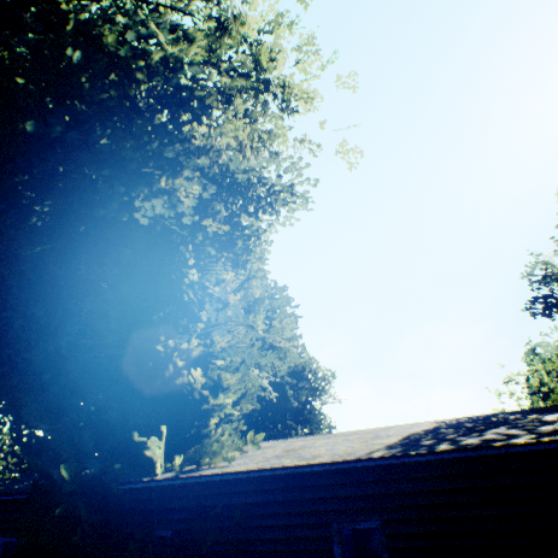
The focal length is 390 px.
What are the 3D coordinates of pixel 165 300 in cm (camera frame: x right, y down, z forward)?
(-359, 70, 1190)

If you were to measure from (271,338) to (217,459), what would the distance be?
550 inches

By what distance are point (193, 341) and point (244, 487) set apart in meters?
4.98

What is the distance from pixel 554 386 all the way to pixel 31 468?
4966cm

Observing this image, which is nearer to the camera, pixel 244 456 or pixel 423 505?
pixel 423 505

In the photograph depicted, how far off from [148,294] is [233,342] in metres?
3.86

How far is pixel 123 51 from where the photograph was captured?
336 inches

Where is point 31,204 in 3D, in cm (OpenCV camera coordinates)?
(-678, -203, 1030)

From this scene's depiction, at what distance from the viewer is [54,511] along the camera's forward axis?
8.73 m

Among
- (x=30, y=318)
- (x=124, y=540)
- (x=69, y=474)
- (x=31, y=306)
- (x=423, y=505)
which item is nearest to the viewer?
(x=423, y=505)

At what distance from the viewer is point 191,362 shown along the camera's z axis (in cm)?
1214

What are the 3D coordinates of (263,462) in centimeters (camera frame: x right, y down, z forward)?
(-38, 416, 854)

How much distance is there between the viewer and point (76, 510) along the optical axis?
854cm

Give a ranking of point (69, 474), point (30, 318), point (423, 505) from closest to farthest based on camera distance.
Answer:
point (423, 505) → point (69, 474) → point (30, 318)

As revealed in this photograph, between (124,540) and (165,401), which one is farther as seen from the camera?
(165,401)

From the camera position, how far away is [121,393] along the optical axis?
11619 millimetres

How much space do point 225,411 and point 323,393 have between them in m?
16.9

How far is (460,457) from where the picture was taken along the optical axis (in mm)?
6713

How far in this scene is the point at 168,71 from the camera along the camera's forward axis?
9.50 m

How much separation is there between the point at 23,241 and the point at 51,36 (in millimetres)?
5506

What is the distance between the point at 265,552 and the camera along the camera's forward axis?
7.96 m

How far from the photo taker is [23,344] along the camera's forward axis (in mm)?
10493
